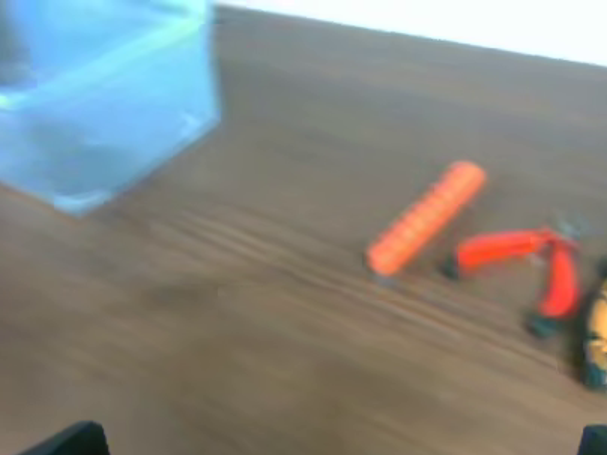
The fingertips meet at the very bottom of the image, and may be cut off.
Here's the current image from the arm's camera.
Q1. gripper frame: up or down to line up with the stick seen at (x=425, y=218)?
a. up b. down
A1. b.

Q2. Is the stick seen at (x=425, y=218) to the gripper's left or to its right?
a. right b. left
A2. a.

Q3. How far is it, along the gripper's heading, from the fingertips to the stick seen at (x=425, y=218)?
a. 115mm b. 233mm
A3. b.

